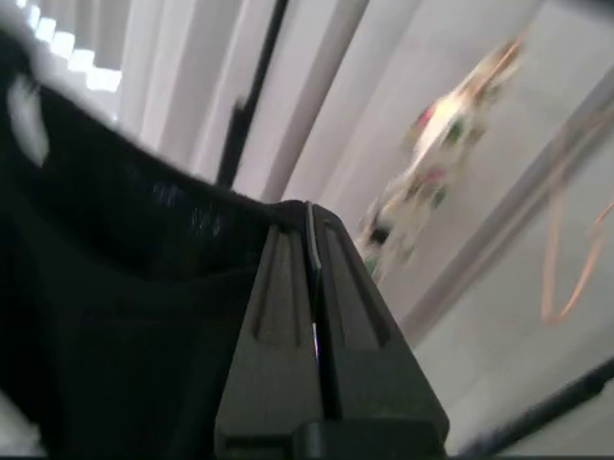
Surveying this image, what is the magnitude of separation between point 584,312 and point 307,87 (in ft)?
2.821

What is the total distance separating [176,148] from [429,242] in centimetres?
106.1

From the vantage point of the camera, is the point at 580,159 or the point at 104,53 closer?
the point at 580,159

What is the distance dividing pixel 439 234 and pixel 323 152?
0.404 m

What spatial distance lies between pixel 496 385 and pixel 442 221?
1.385ft

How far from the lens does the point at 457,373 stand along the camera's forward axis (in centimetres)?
113.2

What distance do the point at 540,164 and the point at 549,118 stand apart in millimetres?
90

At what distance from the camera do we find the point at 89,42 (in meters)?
1.989

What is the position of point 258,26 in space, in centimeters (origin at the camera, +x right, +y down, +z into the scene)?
(-14.5, -60.2, 122.3)

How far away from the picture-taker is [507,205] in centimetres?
95.1

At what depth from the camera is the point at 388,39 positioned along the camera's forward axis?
3.339ft

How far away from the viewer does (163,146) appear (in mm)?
1674

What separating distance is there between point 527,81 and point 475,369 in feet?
2.252

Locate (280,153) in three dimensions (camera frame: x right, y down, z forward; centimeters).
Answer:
(-8.7, -24.2, 133.1)

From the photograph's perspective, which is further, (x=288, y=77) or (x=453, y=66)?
(x=288, y=77)

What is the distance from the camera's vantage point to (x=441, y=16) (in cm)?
92.3

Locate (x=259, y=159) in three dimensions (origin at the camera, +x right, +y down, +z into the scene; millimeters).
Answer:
(-160, -236, 1386)

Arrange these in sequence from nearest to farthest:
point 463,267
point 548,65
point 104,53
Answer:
point 548,65 → point 463,267 → point 104,53

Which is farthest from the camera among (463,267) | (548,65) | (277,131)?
(277,131)

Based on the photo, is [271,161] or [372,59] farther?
[271,161]

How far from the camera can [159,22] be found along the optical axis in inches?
64.58

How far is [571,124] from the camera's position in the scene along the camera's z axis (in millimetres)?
834

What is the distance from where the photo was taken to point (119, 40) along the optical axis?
1835 mm
